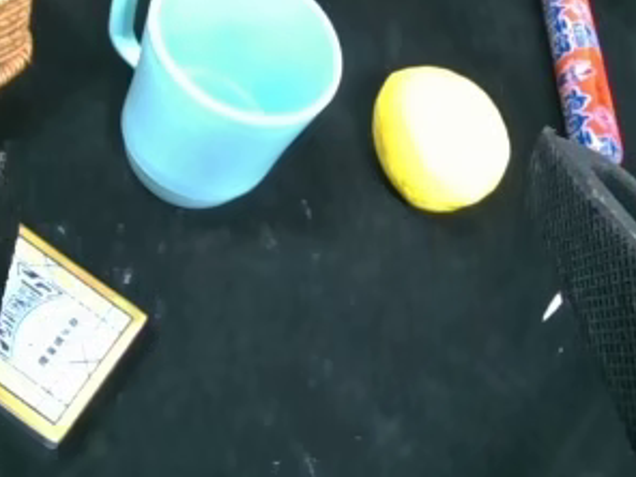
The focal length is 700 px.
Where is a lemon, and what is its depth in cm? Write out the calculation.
Pixel: (441, 142)
Edges: (417, 67), (463, 205)
Size in pixels = √((463 − 417)² + (205 − 67)²) = 145 px
Physical size ≈ 7.5 cm
Distance = focal length × physical size / size in pixels = 700 × 7.5 / 145 = 36.2 cm
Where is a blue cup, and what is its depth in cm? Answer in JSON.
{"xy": [233, 61], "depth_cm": 32.7}
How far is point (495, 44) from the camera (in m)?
0.46
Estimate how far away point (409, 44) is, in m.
0.43
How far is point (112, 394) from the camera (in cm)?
28.6
